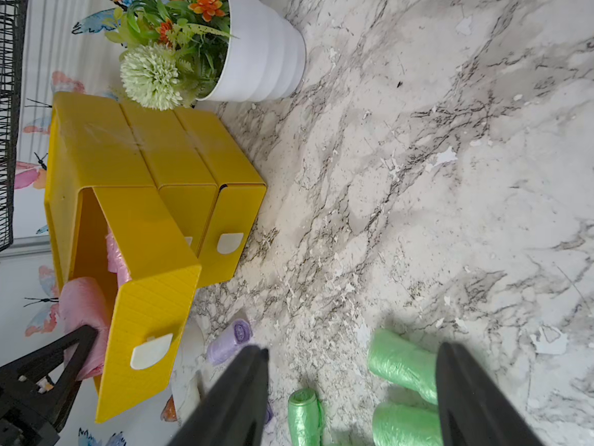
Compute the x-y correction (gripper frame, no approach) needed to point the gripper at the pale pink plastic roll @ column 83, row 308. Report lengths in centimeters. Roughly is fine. Left: 28 cm, then down: 20 cm
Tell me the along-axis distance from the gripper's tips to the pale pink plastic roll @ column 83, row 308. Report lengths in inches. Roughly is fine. About 8 in
